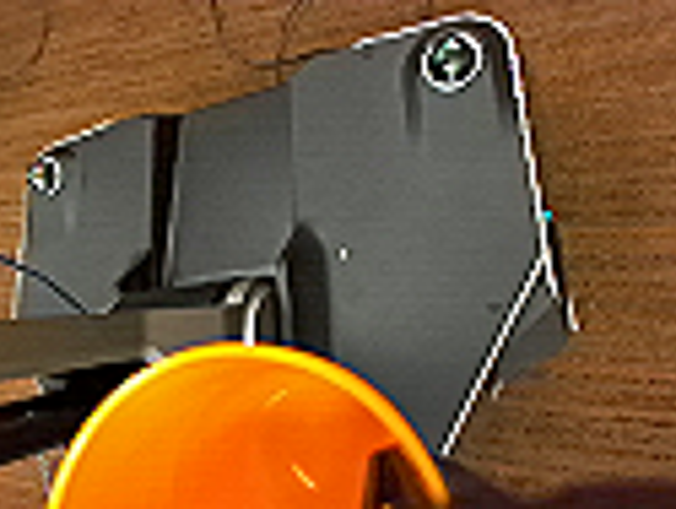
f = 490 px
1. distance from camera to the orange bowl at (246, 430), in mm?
163
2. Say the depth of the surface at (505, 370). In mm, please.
467
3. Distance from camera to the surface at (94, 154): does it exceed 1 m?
Nope.
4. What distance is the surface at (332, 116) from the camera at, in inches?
19.6
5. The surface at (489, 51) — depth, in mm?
448
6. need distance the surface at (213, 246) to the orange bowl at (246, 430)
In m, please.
0.429
